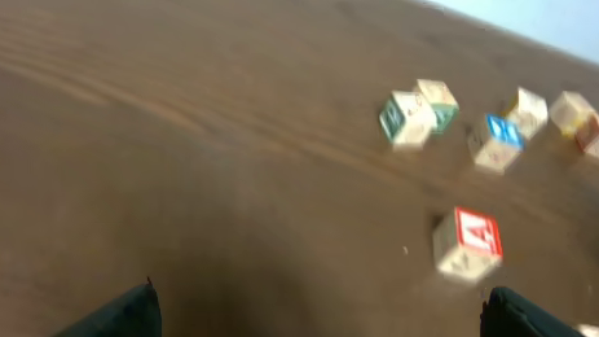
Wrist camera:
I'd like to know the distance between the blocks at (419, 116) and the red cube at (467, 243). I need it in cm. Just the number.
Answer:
11.1
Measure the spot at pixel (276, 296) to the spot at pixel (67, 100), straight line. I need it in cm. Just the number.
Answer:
17.8
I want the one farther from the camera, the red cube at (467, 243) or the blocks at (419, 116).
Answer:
blocks
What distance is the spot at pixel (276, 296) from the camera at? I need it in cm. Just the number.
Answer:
22.3
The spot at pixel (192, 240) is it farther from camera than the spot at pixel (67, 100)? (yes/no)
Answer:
No.
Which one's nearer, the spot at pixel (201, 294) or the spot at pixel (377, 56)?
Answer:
spot at pixel (201, 294)
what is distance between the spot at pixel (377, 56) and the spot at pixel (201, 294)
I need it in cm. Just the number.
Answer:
29.7
